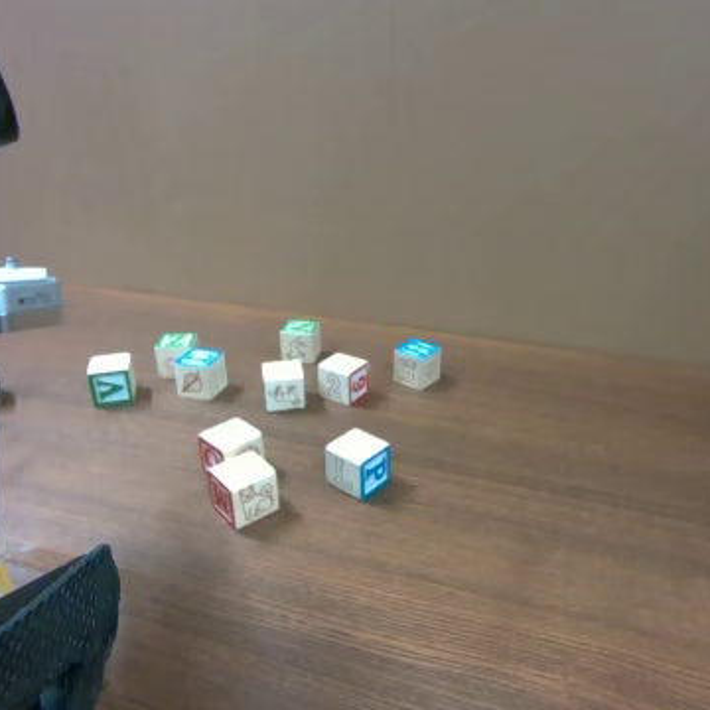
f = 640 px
> Splitting the picture with one vertical line so the blue-faced cube at column 357, row 452 and the pale cube at column 243, row 476 land on different sides, which side gets the pale cube at column 243, row 476: left or right?
[1] left [2] right
[1]
> Hit the pale cube at column 243, row 476 sideways toward the farthest side edge of the frame. Which way is that, right or left?
[1] right [2] left
[1]
